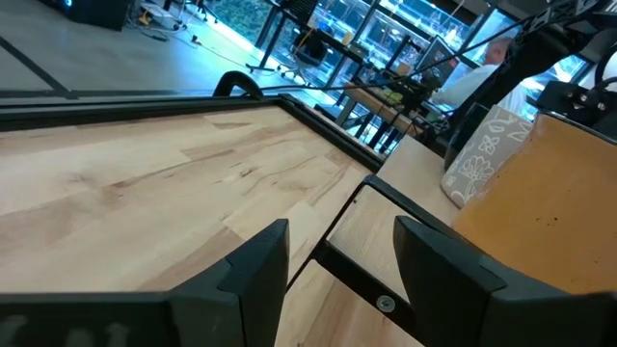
<question>From where this photo was taken, how far away is the spot at (256, 211)?</question>
<answer>approximately 37.7 cm</answer>
<question>Find the depth of the spot at (590, 34).</question>
<answer>approximately 47.7 cm</answer>
<question>Next, the distance between the spot at (322, 275) and the spot at (203, 29).</question>
<answer>approximately 441.9 cm</answer>
<question>How much distance lies between the spot at (559, 170) and the spot at (495, 205), point to point?</question>
<answer>approximately 4.2 cm</answer>
<question>What's the camera's distance to the spot at (495, 205)?</question>
<answer>approximately 20.2 cm</answer>
